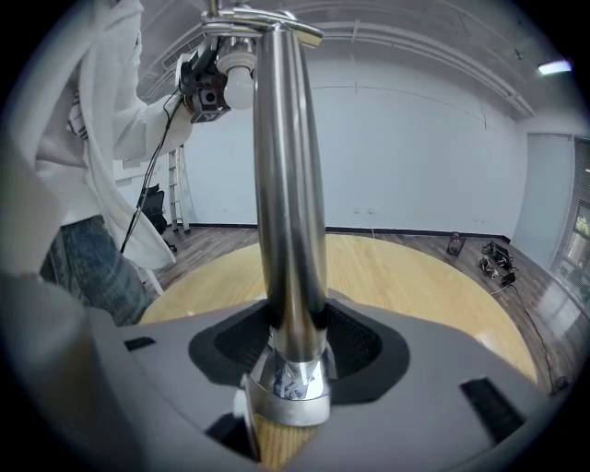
At which pixel can you see the post, and how far away, in feet? If it isn't there, say "none". x=288, y=213, 0.2 feet
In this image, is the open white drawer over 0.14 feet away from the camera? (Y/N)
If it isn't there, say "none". none
